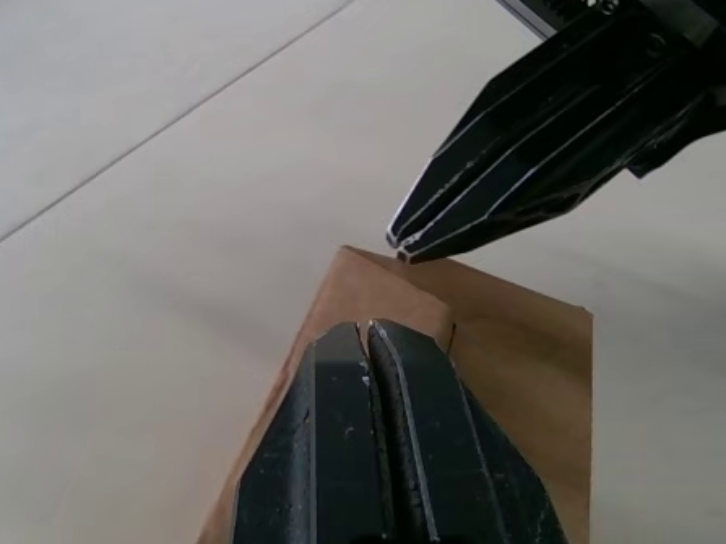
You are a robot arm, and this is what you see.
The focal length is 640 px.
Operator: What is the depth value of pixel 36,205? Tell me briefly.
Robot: Approximately 10.4 in.
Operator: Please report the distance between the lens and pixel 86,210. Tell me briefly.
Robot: 10.5 in.
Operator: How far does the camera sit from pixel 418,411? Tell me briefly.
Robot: Close to 2.7 in.
